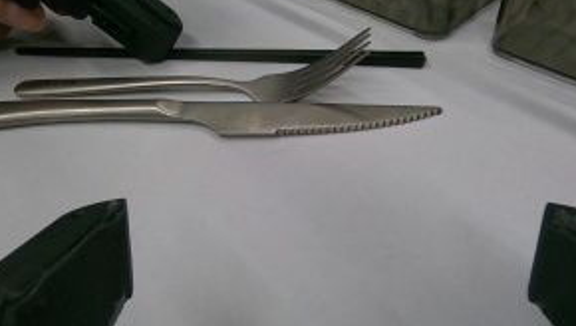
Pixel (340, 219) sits 155 mm from the camera.
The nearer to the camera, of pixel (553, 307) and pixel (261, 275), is pixel (553, 307).
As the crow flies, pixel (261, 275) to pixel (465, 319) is 65 mm.
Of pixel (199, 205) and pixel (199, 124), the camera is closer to pixel (199, 205).
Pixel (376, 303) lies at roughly 132 mm from the camera.
